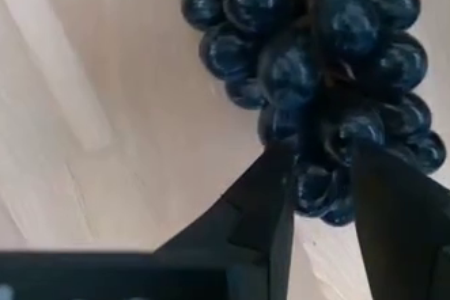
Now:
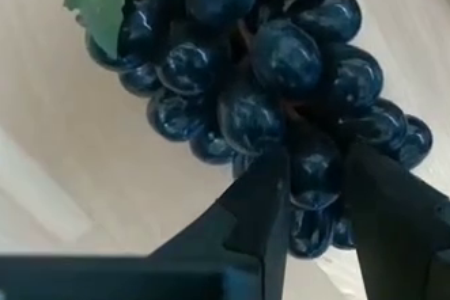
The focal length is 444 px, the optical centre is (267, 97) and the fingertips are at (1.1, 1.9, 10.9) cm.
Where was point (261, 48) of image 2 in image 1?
[326, 8]
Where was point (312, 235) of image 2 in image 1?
[317, 199]
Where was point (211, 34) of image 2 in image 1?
out of view
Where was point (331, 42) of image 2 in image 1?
[386, 25]
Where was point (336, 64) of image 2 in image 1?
[387, 45]
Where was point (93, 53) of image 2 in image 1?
out of view
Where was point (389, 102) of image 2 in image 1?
[421, 100]
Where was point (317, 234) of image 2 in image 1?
[323, 198]
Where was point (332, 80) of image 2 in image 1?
[379, 58]
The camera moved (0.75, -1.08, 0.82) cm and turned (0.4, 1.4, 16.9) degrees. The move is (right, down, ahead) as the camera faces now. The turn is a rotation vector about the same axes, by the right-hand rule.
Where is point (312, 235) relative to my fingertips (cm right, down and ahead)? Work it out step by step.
In image 1: (317, 199)
Lens distortion: small
Corrected for the turn = (317, 199) rotated by (-0.4, -1.4, -16.9) degrees = (334, 185)
Parallax in y = 185 - 235 = -50 px
Pixels from centre = 185 - 97 = 88 px
Depth = (focal length × move down - pixels from centre × move ahead) / parallax = (444 × (-1.08) - 88 × 0.82) / (-50) = (-479.52 - 72.16) / (-50) = -551.68 / (-50) = 11.0 cm
Right of the camera = (x - centre x) × depth / focal length = (312 - 267) × 11.0 / 444 = 1.1 cm
Down from the camera = (y - centre y) × depth / focal length = (235 - 97) × 11.0 / 444 = 3.4 cm
From the fingertips = (right, down, depth) - fingertips = (1.1, 3.4, 11.0) - (1.1, 1.9, 10.9) = (0.0, 1.5, 0.1) cm
Would the fingertips close on that exact spot? maybe
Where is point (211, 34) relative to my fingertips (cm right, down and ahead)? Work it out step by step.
In image 1: out of view, so can't triangulate
Depth by eye ≈ 10.7 cm
Right of the camera = (x - centre x) × depth / focal length = (211 - 267) × 10.7 / 444 = -1.3 cm
Down from the camera = (y - centre y) × depth / focal length = (34 - 97) × 10.7 / 444 = -1.5 cm
From the fingertips = (right, down, depth) - fingertips = (-1.3, -1.5, 10.7) - (1.1, 1.9, 10.9) = (-2.4, -3.4, -0.2) cm
Would the fingertips close on that exact spot? no
